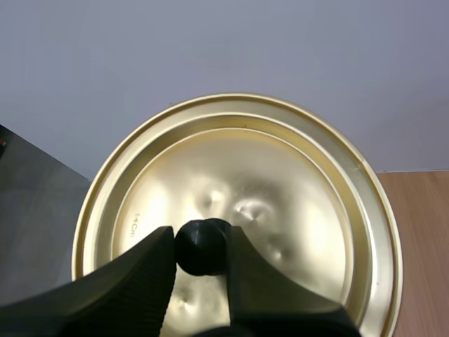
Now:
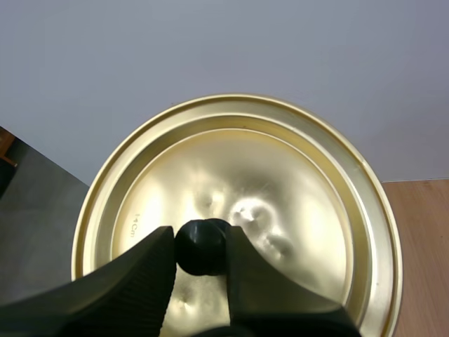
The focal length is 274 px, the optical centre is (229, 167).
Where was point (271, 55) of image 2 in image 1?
[271, 30]
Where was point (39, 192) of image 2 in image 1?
[29, 172]
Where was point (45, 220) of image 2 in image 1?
[35, 202]
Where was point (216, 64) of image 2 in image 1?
[207, 40]
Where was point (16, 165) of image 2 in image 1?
[4, 143]
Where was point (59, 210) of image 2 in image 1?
[50, 192]
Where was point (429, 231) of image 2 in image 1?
[433, 226]
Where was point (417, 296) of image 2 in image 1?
[417, 294]
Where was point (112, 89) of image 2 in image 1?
[89, 68]
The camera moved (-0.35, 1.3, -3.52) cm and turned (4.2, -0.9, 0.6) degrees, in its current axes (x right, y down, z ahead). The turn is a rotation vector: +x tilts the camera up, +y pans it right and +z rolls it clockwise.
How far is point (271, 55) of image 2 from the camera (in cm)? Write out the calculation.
Match in image 1: (271, 30)
Lens distortion: small
Without the rotation = (271, 30) rotated by (-4.2, 0.9, -0.6) degrees = (273, 54)
Parallax in x = 273 − 271 = 2 px, too small to triangulate
Estimated depth ≈ 29.3 cm
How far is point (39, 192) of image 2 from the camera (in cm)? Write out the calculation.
Match in image 1: (29, 172)
Lens distortion: small
Without the rotation = (29, 172) rotated by (-4.2, 0.9, -0.6) degrees = (35, 194)
Parallax in x = 35 − 39 = -4 px, too small to triangulate
Estimated depth ≈ 174.2 cm
